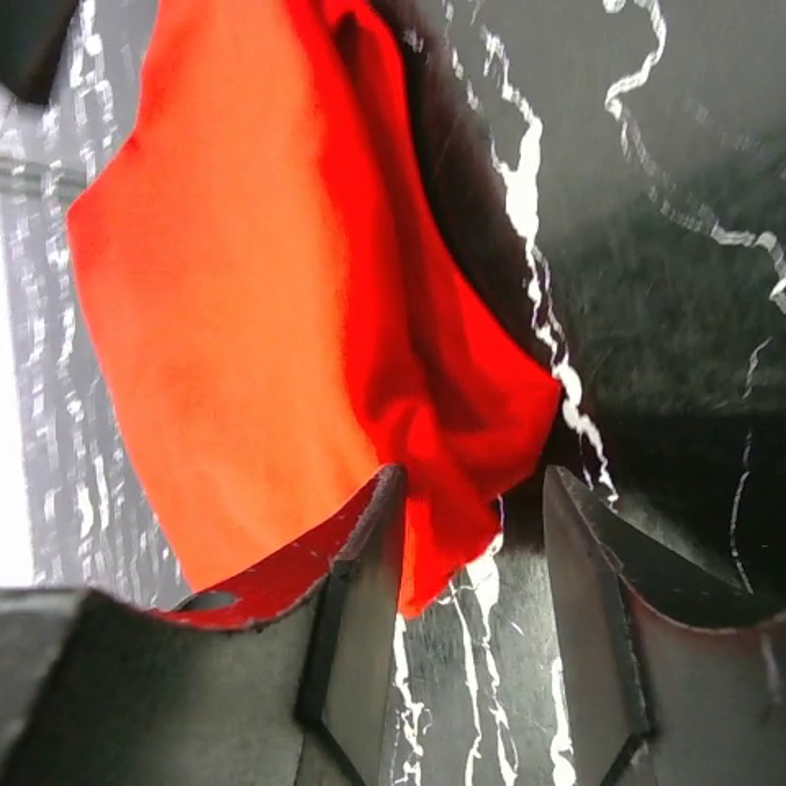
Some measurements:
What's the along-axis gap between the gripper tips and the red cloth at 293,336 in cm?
Approx. 5.2 cm
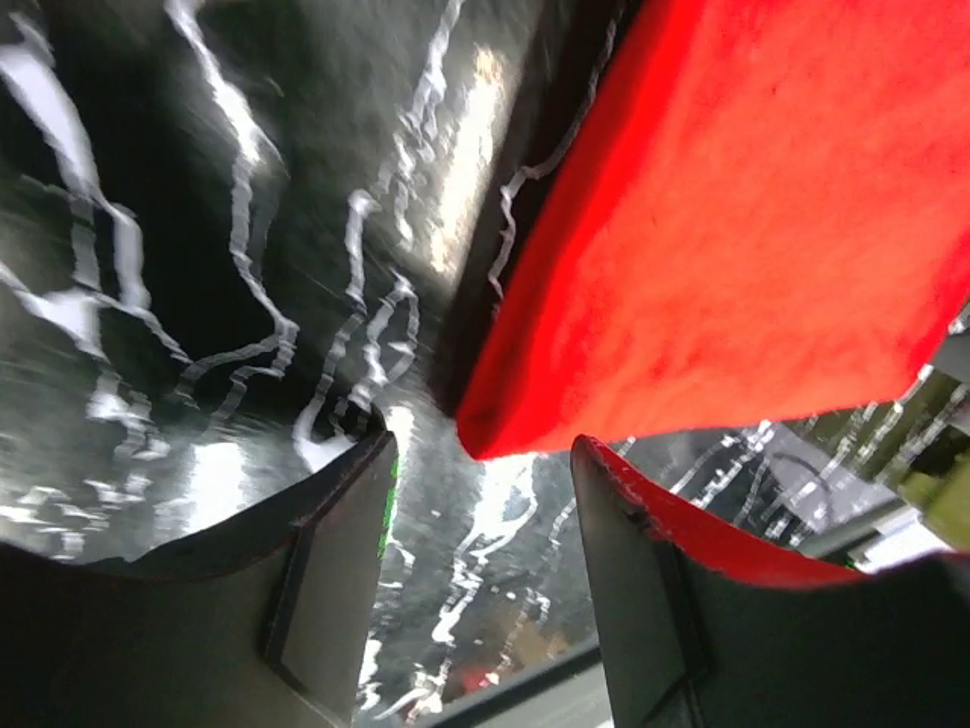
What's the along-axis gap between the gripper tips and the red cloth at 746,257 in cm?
Approx. 4.3 cm
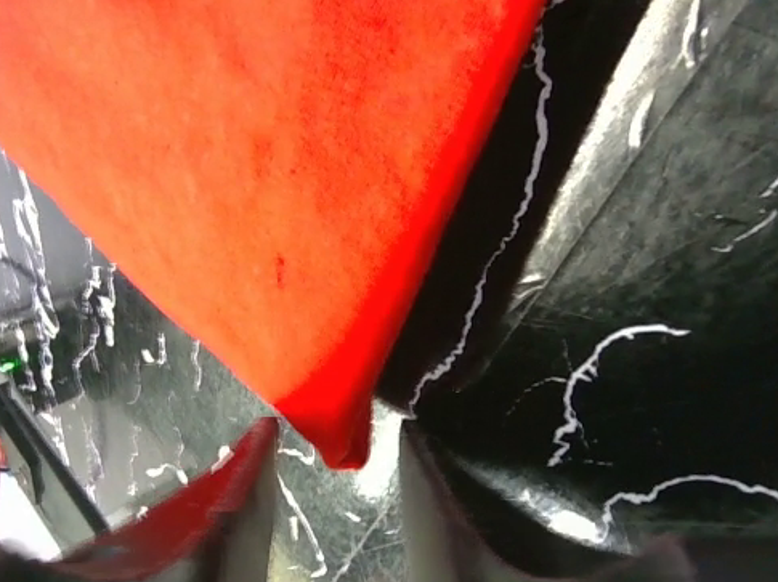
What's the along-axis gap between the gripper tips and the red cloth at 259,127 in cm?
Approx. 4.0 cm
